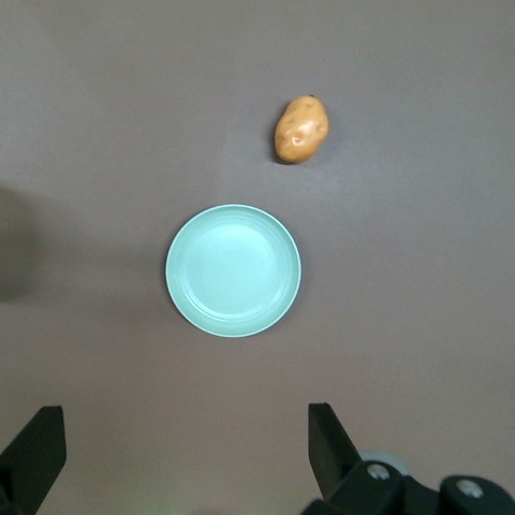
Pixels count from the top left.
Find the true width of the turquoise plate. 7.7 inches.
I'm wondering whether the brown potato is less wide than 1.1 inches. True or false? False.
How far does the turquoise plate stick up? 0.8 inches.
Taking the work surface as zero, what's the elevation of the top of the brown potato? 2.2 inches.
